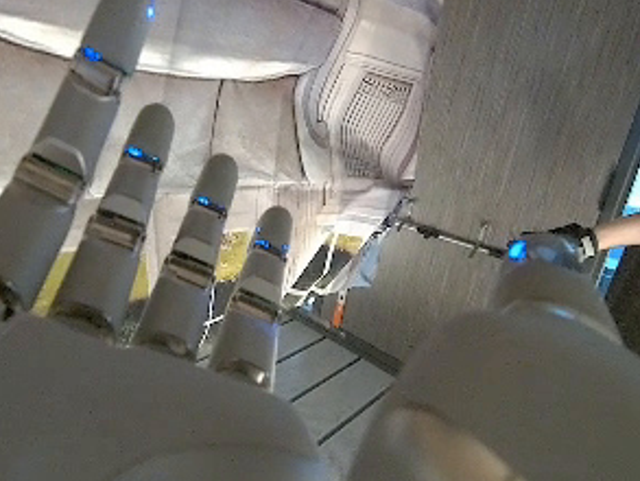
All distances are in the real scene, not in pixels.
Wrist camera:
Find the distance between pixel (269, 79) and pixel (429, 228).
=> Roughly 1.49 m in a straight line.
the depth at pixel (551, 101)?
=> 1.88 m.
Give the range difference of pixel (392, 263) relative to pixel (584, 112).
=> Roughly 0.42 m farther from the camera.
How far apart, point to point, are pixel (551, 101) and pixel (477, 60)?
=> The distance is about 0.30 m.
